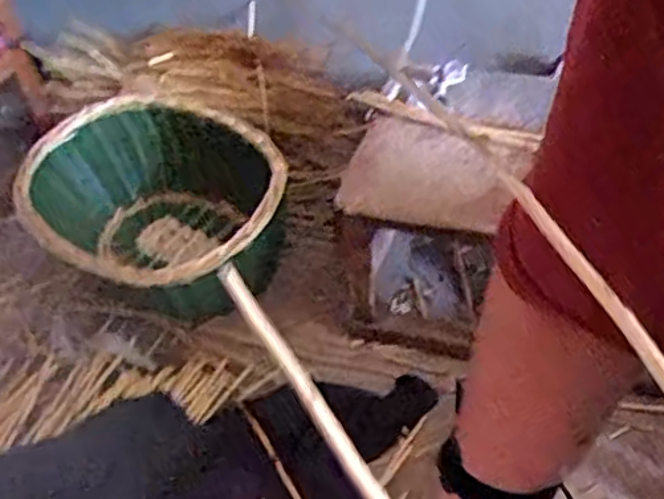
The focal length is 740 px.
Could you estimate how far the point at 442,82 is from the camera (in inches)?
41.70

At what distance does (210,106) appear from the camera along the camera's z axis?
49.50 inches

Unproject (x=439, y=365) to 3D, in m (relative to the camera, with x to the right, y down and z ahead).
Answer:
(0.142, 0.154, 0.969)

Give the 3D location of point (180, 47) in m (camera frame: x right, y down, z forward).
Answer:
(-0.257, -0.345, 1.323)

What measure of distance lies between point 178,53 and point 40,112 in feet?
0.857

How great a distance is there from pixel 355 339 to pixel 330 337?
36 millimetres

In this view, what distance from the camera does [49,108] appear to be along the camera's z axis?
1.380 m

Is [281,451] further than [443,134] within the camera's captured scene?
No

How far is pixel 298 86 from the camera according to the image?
49.84 inches

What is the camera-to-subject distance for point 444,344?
990mm

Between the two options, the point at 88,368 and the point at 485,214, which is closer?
the point at 485,214

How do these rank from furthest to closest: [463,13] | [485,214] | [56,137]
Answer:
[56,137]
[463,13]
[485,214]

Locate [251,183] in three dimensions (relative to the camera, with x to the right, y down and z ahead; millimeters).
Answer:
(-142, -115, 1345)

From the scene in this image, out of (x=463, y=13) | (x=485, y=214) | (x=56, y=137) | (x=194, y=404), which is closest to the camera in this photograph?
(x=485, y=214)

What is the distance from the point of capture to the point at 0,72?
3.850 feet

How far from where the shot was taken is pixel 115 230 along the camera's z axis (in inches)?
52.66

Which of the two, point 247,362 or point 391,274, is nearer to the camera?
point 247,362

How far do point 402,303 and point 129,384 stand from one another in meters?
0.402

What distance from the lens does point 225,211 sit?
4.124 ft

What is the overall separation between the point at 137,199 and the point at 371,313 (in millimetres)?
496

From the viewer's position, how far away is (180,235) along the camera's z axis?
49.17 inches

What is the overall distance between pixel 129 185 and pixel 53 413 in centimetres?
45.4

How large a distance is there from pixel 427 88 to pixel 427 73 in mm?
24
